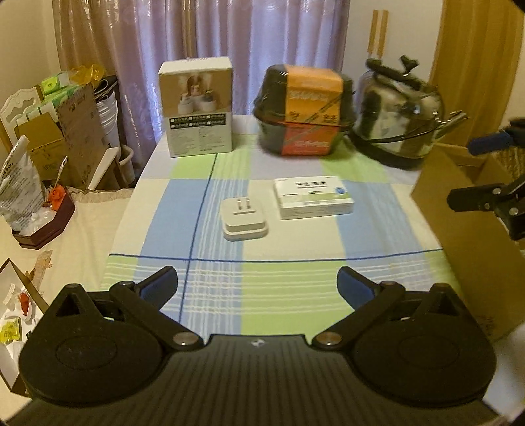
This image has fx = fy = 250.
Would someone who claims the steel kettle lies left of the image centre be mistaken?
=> yes
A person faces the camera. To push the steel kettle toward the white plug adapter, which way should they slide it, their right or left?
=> right
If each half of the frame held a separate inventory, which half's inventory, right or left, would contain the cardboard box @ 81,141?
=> left
